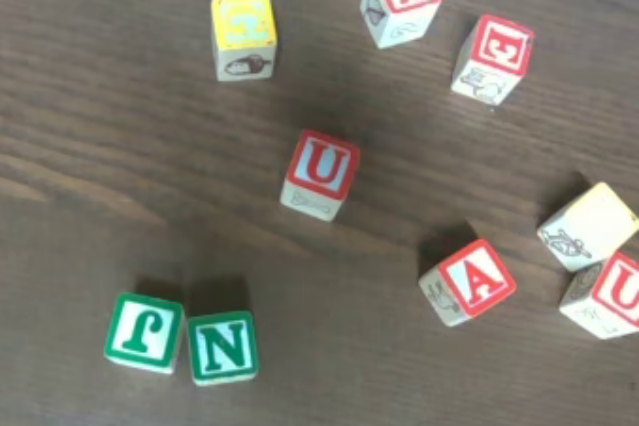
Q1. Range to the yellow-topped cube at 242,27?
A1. 30.6 centimetres

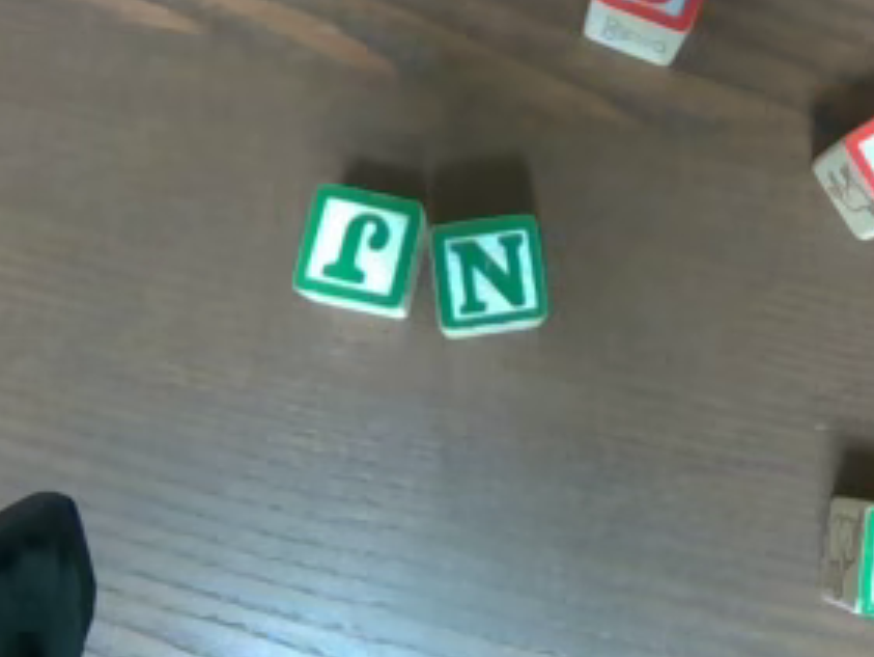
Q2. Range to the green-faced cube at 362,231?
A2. 27.3 centimetres

